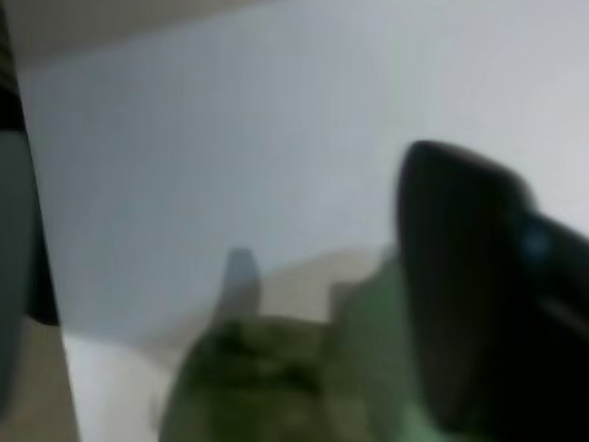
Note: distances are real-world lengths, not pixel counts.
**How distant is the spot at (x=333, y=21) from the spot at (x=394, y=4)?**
33 millimetres.

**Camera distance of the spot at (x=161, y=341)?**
354 millimetres.

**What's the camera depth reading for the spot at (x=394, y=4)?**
359 millimetres.

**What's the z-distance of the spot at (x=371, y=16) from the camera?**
363 millimetres.

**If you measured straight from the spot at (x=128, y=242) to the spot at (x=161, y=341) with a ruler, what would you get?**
67 millimetres.

